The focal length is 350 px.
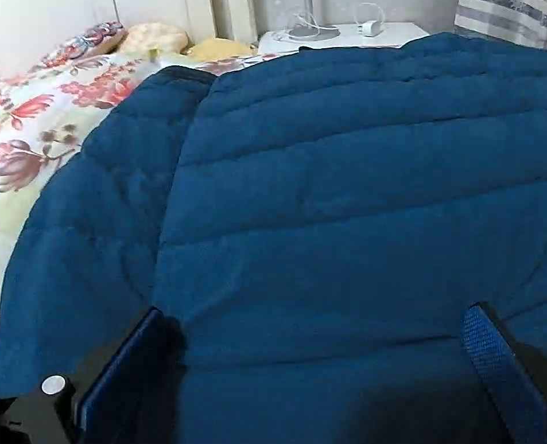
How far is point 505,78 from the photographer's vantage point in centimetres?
17.7

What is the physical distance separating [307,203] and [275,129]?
54mm

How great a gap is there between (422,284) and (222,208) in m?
0.082

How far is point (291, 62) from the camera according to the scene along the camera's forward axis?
0.787 ft

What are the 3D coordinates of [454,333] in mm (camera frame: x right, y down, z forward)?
(59, 38, 102)

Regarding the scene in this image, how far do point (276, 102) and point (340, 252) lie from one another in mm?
105

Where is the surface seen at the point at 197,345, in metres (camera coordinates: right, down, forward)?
(-0.026, 0.041, 0.112)

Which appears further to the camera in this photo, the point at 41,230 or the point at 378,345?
the point at 41,230

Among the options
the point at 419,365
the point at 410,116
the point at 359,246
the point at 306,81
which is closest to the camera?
the point at 419,365

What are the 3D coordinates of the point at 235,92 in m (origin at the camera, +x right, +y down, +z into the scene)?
(-0.026, -0.083, 0.218)

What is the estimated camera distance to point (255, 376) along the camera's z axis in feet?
0.338

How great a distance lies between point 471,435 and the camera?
0.077 m

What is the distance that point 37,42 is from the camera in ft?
3.227

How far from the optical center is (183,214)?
0.482ft

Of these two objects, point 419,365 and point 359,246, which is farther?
point 359,246

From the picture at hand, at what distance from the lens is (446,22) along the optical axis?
3.244 ft

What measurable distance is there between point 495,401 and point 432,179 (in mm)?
90

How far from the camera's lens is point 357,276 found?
116 mm

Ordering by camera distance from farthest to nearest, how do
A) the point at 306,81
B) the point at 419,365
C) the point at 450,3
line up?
the point at 450,3 → the point at 306,81 → the point at 419,365

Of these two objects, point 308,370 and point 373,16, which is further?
point 373,16

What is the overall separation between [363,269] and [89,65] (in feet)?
1.459

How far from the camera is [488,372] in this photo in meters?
0.083

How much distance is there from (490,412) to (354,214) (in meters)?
0.086
